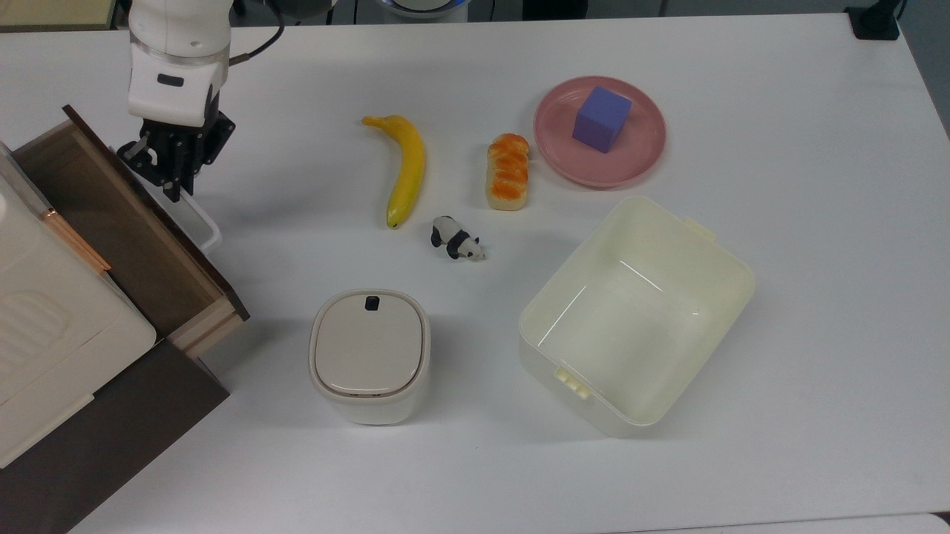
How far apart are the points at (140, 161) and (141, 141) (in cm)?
2.1
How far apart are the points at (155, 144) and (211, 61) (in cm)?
12.7
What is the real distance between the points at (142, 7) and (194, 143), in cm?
18.4
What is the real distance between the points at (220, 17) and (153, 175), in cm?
21.2
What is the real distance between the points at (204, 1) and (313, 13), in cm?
12.1
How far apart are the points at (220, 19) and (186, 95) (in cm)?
7.3
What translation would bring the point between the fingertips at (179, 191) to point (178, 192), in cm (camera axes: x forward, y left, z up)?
-1.7, -0.7, -0.3
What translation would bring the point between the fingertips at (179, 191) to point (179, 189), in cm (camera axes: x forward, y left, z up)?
-2.2, -1.0, 0.0
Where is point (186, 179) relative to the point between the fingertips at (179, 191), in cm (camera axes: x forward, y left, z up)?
-1.5, -1.5, 1.2
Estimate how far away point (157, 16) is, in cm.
56.1
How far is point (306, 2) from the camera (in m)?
0.629
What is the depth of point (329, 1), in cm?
64.4
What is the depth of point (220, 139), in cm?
75.3
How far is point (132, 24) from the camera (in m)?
0.582
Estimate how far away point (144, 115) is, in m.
0.583
